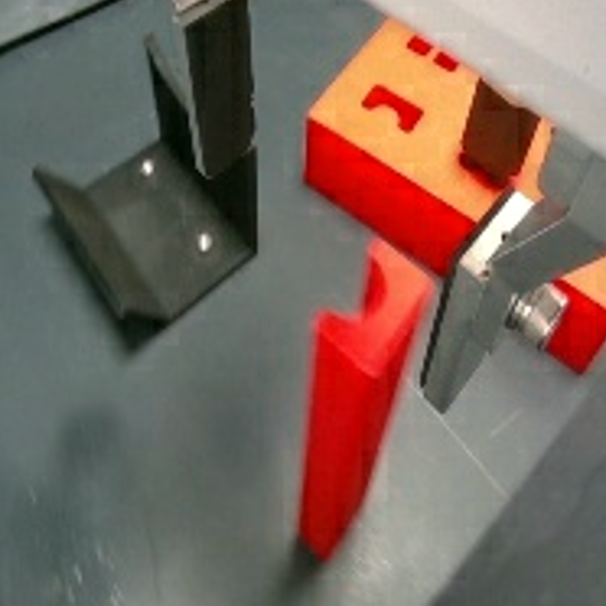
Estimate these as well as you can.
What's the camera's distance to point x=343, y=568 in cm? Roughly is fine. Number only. 27
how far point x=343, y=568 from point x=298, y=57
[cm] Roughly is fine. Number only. 36
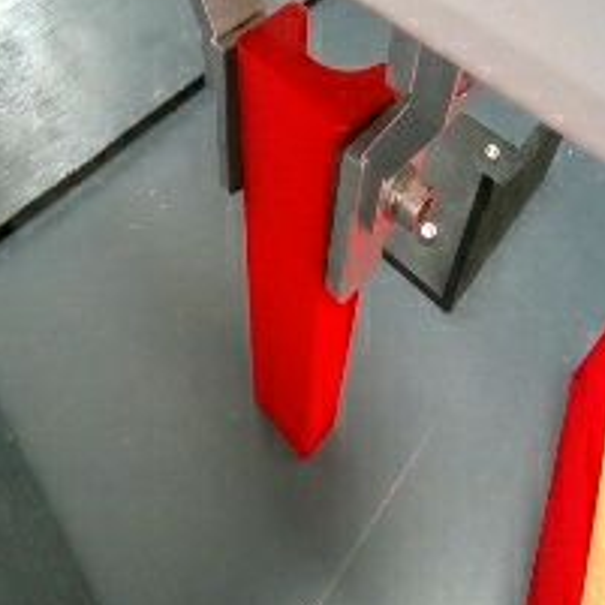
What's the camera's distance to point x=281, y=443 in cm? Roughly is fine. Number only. 23
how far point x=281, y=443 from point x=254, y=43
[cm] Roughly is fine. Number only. 15
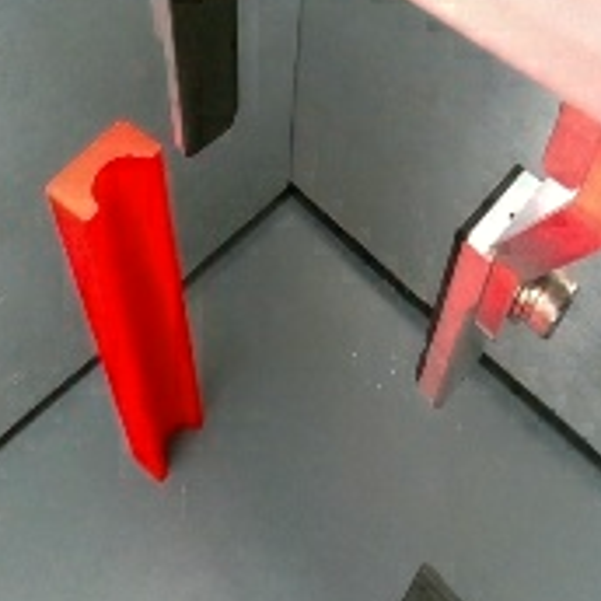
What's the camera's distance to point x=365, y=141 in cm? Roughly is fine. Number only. 39
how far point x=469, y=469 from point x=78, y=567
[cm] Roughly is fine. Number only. 22
